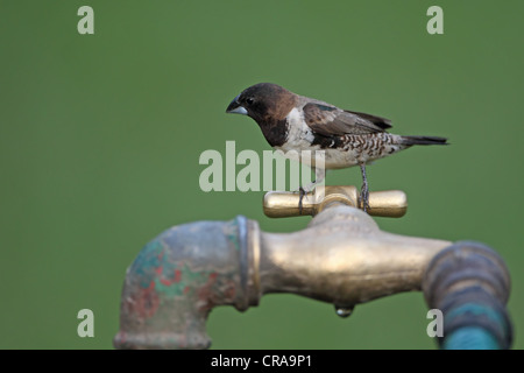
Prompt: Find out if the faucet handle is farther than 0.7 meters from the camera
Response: no

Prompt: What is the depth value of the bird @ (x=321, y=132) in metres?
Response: around 0.505 meters

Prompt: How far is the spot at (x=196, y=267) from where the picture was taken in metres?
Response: around 0.333 meters

